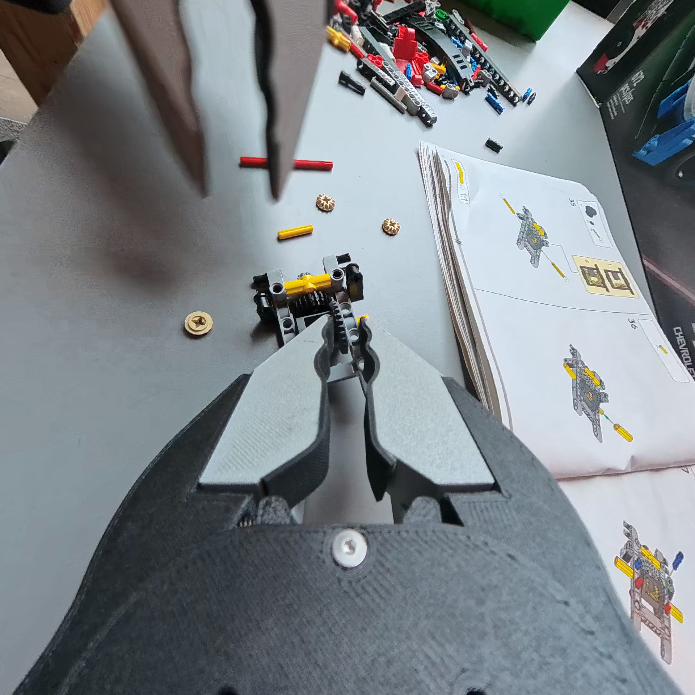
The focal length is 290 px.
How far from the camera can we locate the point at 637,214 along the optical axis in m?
0.302

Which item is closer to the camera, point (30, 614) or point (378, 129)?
point (30, 614)

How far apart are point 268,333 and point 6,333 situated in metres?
0.110

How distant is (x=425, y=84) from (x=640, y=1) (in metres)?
0.294

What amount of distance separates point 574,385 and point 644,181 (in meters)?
0.275

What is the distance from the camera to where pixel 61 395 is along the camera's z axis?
0.409 ft

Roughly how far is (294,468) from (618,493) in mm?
225

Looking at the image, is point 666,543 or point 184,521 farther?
point 666,543

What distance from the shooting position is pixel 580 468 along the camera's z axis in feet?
0.562

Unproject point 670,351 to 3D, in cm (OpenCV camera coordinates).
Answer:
(25.9, 0.3, 23.3)

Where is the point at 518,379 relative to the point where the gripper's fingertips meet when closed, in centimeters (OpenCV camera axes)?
(10.5, 3.4, 2.6)

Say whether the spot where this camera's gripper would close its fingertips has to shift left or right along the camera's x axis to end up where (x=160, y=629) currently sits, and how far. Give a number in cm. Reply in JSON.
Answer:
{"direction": "left", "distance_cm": 2.6}

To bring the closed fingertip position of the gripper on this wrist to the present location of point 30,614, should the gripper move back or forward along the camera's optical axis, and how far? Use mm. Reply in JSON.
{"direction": "back", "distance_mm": 51}

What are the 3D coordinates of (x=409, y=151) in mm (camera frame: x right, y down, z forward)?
(52, -164, 245)

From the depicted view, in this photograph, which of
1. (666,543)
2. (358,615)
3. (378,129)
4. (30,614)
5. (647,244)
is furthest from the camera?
(647,244)

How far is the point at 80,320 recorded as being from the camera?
0.136 m

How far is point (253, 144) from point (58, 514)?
227 millimetres

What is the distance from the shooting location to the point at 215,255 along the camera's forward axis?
16.6 centimetres

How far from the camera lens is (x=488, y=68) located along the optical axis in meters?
0.316

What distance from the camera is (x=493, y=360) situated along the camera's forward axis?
172mm

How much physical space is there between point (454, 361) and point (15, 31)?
3.622 ft

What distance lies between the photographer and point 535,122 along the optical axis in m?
0.320

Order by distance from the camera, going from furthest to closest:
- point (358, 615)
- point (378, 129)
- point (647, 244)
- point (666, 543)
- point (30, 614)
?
point (647, 244), point (378, 129), point (666, 543), point (30, 614), point (358, 615)

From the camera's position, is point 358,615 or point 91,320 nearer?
point 358,615

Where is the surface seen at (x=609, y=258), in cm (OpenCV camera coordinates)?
(24.1, -8.1, 26.8)

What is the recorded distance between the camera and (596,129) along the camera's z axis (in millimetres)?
355

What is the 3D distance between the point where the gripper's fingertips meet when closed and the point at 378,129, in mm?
192
